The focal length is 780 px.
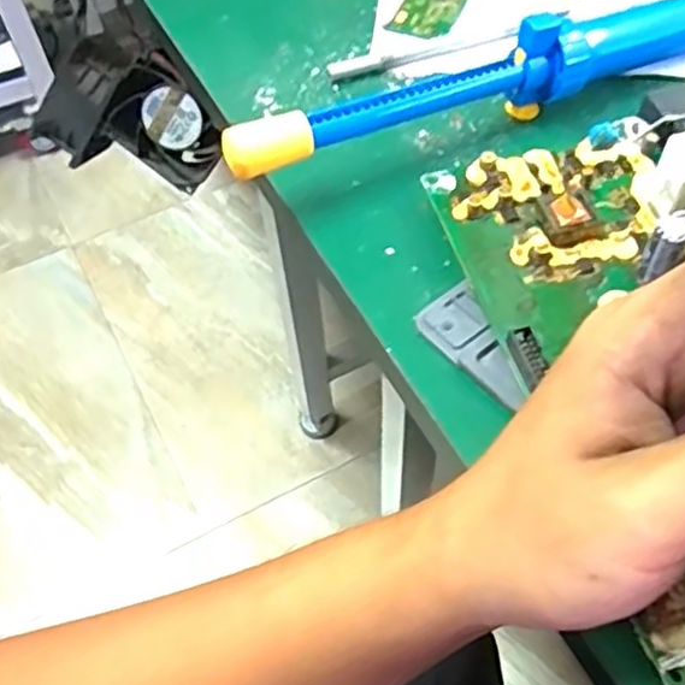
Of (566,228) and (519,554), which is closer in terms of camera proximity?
(519,554)

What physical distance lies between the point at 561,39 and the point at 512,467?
0.23 meters

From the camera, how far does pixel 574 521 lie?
0.18m

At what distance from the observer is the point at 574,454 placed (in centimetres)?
18.5

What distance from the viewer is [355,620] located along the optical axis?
21.8 cm

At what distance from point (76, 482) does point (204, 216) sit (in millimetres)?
536

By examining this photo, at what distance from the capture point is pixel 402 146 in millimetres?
369

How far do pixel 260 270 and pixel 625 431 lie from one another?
1.19m

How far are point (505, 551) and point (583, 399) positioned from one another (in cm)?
4.3

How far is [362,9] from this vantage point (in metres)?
0.43

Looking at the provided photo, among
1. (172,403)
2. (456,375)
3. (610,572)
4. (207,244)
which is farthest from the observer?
(207,244)

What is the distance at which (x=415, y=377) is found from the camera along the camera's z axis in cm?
29.5

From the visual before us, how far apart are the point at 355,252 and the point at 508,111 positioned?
111mm

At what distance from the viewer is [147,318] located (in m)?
1.31

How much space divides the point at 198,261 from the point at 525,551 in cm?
122.5

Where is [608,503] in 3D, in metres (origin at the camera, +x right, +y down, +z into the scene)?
(0.061, 0.037, 0.177)

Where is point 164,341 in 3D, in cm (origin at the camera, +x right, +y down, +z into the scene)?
(-28.8, -0.1, 128.0)

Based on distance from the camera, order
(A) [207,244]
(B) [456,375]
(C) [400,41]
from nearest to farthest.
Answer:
(B) [456,375] → (C) [400,41] → (A) [207,244]

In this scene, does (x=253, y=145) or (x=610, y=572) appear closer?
(x=610, y=572)

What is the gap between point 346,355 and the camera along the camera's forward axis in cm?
106.8

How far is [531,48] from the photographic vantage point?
34.6 centimetres

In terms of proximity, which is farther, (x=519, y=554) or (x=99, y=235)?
(x=99, y=235)

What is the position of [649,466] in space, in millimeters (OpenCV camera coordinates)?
(71, 29, 178)
